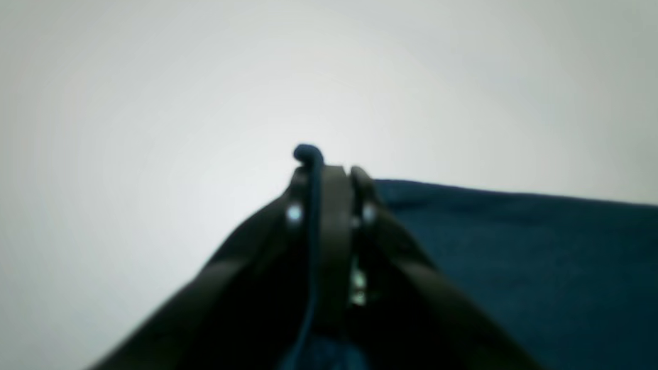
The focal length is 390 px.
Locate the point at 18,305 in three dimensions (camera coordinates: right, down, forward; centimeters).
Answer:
(-11.4, 4.5, 13.5)

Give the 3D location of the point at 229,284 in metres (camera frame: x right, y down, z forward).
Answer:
(-0.019, 0.019, 0.073)

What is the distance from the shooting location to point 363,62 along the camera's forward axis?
0.175m

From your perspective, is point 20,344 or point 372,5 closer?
point 20,344

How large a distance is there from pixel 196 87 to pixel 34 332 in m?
0.112

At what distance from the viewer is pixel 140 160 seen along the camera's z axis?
0.154 meters

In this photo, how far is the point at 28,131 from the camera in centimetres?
15.6

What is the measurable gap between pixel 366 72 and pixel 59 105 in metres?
0.130

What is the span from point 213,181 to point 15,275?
81 mm

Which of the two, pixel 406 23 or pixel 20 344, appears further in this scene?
pixel 406 23

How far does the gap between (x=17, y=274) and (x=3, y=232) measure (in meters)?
0.018

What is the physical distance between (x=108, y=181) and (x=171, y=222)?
0.031m

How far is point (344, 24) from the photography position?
179 millimetres

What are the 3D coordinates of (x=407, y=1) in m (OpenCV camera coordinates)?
(0.036, -0.084, 0.185)

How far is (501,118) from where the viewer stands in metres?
0.173

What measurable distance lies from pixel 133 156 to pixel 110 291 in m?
0.054

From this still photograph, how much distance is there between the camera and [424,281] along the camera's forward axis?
0.078m

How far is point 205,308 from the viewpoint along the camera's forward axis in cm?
6.5

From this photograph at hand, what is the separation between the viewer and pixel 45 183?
0.150 metres

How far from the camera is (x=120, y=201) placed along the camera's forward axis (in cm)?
14.9
